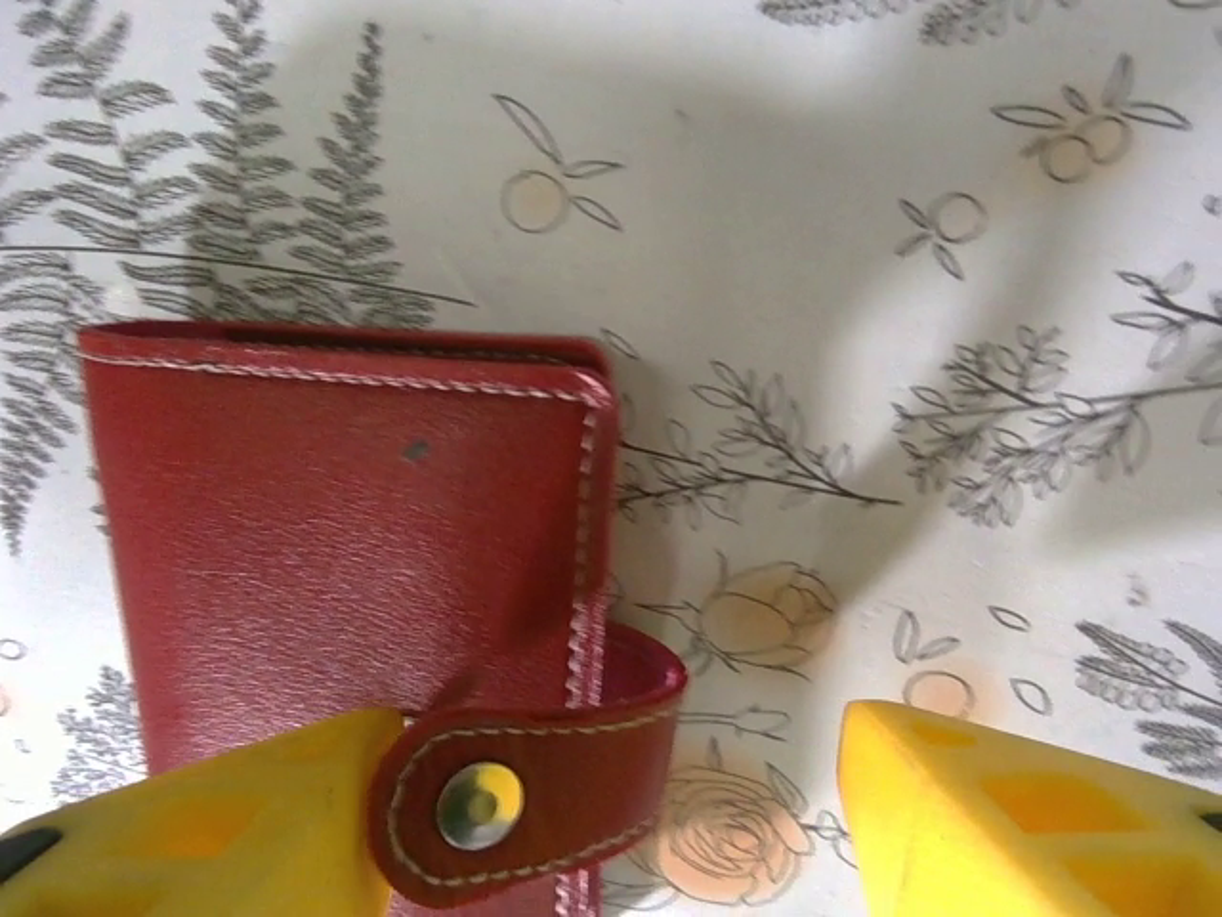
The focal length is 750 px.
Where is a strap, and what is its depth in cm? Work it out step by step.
Position in the image: (592, 765)
Edge pixels: (375, 857), (679, 705)
Size in pixels = √((679 - 375)² + (857 - 705)²) = 340 px
Physical size ≈ 3.9 cm
Depth = focal length × physical size / size in pixels = 750 × 3.9 / 340 = 8.6 cm
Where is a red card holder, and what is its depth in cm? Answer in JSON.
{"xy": [358, 516], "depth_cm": 9.4}
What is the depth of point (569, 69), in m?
0.092
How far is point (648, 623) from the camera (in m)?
0.110
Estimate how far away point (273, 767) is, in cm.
7.5
